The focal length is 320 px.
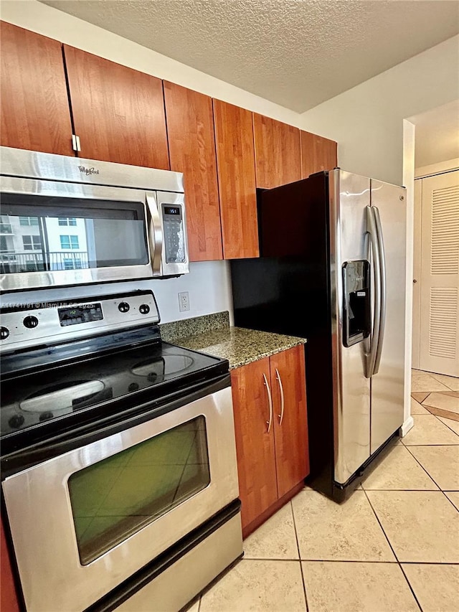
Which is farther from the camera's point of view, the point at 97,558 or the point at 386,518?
the point at 386,518

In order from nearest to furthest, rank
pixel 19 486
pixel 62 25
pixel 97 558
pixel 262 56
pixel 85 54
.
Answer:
pixel 19 486, pixel 97 558, pixel 85 54, pixel 62 25, pixel 262 56

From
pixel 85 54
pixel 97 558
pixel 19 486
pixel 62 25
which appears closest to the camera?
pixel 19 486

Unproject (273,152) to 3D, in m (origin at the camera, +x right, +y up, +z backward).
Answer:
(0.26, 0.91, -1.88)

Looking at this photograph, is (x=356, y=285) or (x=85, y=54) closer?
(x=85, y=54)

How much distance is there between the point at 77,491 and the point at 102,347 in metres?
0.61

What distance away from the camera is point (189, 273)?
6.43ft

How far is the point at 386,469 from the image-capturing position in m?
2.01

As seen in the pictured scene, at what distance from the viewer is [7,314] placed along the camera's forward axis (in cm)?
120

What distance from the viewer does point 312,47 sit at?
1779 mm

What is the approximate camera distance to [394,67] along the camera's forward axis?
6.63ft

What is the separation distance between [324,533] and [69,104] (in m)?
2.18

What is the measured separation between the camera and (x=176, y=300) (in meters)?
1.89

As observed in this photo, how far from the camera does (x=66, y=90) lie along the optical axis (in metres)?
1.15

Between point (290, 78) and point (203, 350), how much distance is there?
1859 millimetres

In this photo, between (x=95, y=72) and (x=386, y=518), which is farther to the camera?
(x=386, y=518)

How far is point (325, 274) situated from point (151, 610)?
1.51 metres

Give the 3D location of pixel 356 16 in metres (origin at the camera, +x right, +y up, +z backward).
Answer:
(0.63, 1.43, -1.56)

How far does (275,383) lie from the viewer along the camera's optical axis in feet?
5.22

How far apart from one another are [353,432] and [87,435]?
4.58 ft

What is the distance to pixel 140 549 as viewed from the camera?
1092 millimetres

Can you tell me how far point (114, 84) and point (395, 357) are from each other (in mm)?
2107

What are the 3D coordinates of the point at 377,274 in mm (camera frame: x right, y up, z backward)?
(800, 171, -1716)
